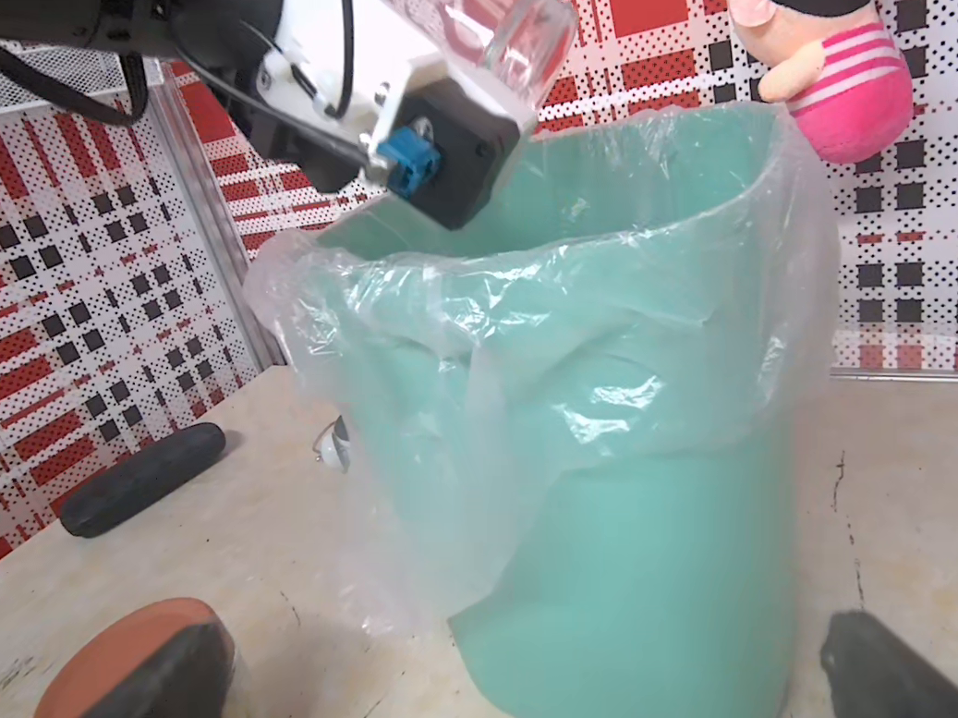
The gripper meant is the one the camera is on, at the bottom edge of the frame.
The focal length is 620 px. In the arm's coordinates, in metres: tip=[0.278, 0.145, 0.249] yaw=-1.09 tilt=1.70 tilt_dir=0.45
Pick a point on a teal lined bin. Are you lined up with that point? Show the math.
Teal lined bin: pixel (633, 591)
Going straight down, the gripper lands: below the image
Error right in the image ≈ 0.021 m
Error up in the image ≈ 0.131 m
Image right, in the arm's axes = (cos(yaw), sin(yaw)) = (cos(-1.09), sin(-1.09)) = (0.462, -0.887)
Image up, in the arm's axes = (-sin(yaw), cos(yaw)) = (0.887, 0.462)
Move = error right × image right + error up × image up = 0.021 × (0.462, -0.887) + 0.131 × (0.887, 0.462) = (0.126, 0.042) m
New position = tip + move = (0.278, 0.145) + (0.126, 0.042) = (0.404, 0.187) m
Length of the move = √(0.126² + 0.042²) = 0.133 m
Lined up (within 0.02 m)? 0.133 ≥ 0.02, so no
